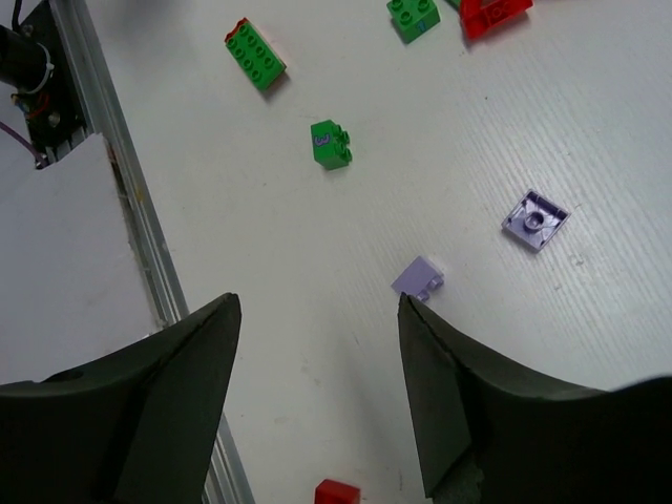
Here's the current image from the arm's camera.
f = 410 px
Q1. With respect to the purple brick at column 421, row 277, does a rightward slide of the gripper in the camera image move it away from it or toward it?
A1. Toward it.

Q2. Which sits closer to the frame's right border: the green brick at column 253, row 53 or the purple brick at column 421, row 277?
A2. The purple brick.

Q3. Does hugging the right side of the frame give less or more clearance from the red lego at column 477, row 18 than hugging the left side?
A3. Less.

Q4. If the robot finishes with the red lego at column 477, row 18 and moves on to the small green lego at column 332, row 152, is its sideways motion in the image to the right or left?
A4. Left.

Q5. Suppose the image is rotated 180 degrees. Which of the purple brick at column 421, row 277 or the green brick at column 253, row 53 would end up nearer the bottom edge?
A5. The green brick.

